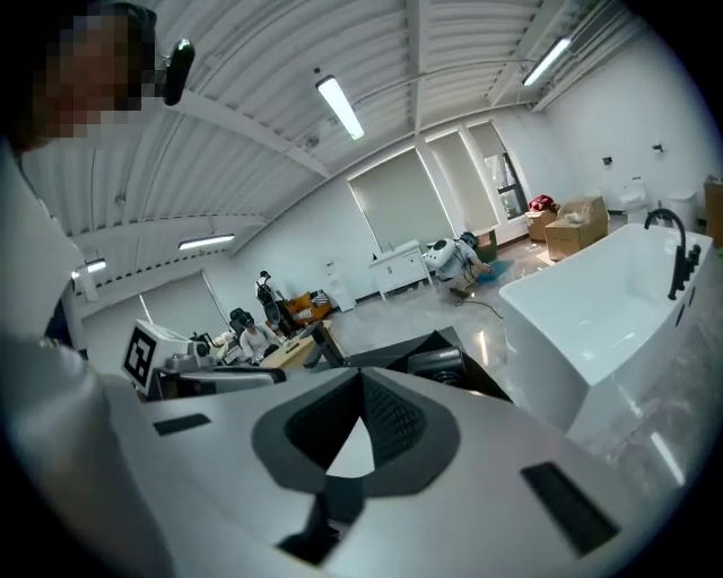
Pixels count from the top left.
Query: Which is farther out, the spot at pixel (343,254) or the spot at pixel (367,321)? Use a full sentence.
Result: Depth comparison of the spot at pixel (343,254) and the spot at pixel (367,321): the farther is the spot at pixel (343,254).
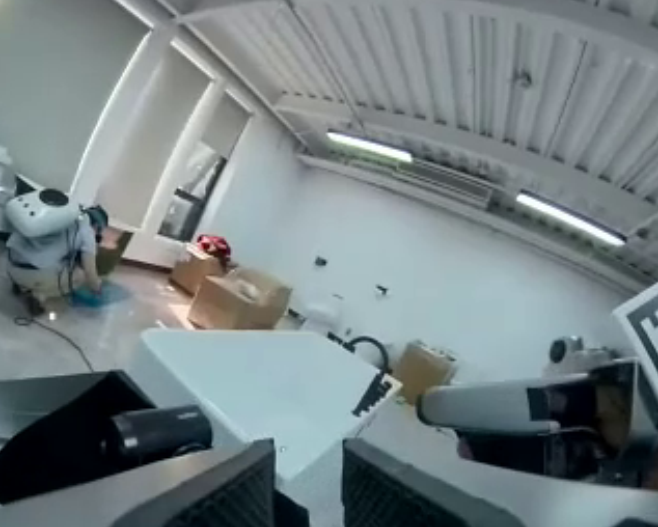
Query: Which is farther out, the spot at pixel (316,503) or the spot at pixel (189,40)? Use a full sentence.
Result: Depth comparison of the spot at pixel (316,503) and the spot at pixel (189,40): the farther is the spot at pixel (189,40).
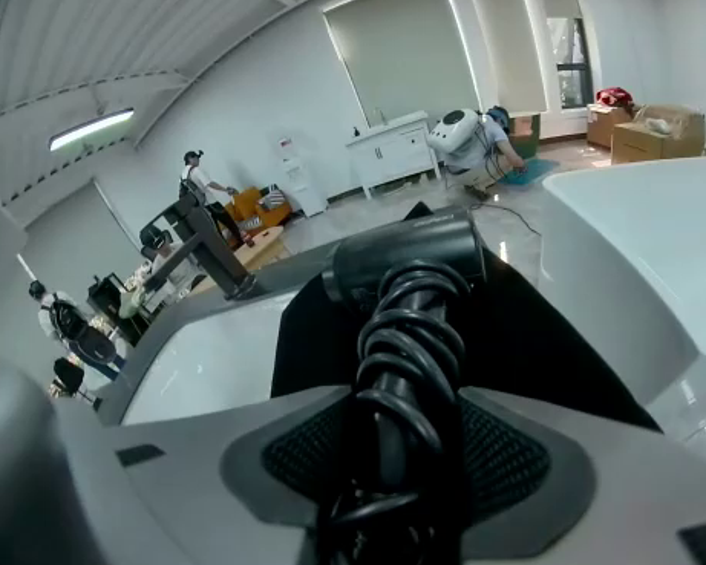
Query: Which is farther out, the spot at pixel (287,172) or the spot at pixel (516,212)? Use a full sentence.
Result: Depth comparison of the spot at pixel (287,172) and the spot at pixel (516,212): the farther is the spot at pixel (287,172).
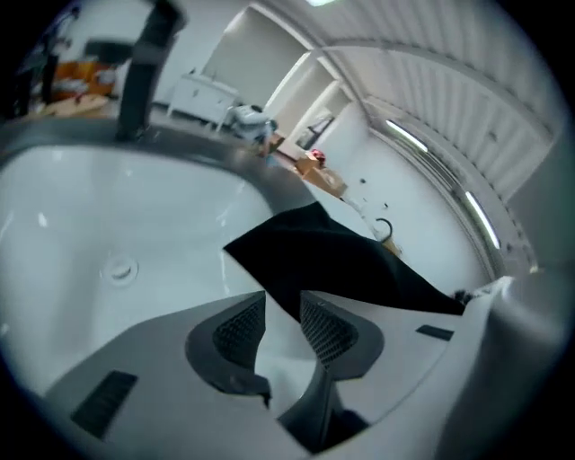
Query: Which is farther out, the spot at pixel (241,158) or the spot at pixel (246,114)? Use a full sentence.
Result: Depth comparison of the spot at pixel (241,158) and the spot at pixel (246,114): the farther is the spot at pixel (246,114).
